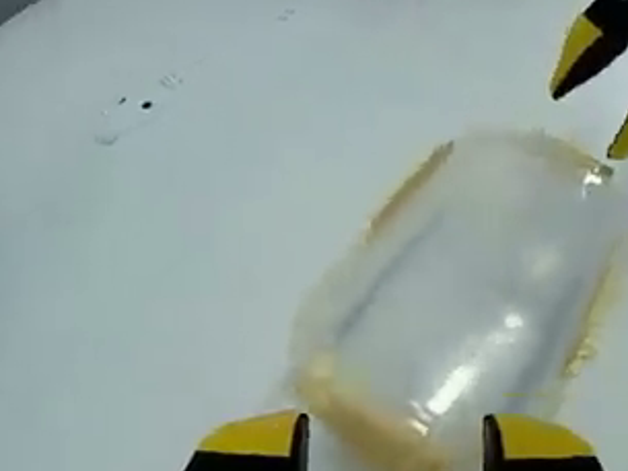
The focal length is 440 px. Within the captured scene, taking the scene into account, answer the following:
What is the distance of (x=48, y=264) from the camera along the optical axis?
28.2cm

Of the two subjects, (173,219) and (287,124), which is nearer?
(173,219)

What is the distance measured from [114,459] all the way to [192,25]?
0.46m

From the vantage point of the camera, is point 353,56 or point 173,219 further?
point 353,56

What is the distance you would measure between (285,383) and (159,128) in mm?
244

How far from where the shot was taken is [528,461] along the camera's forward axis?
75 mm

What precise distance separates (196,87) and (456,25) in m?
0.29

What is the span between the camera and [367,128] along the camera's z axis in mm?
331

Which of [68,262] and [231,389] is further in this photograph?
[68,262]

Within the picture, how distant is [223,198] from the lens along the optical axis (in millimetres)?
302

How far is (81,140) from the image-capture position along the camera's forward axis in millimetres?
360

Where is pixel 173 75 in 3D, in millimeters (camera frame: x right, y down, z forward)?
(-147, -157, 404)

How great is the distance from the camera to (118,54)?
1.471 feet

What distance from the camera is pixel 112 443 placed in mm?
208

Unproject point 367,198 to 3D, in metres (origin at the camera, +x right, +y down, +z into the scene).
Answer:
(0.036, -0.025, 0.291)

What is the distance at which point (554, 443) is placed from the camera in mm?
80

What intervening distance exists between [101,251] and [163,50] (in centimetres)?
26.4
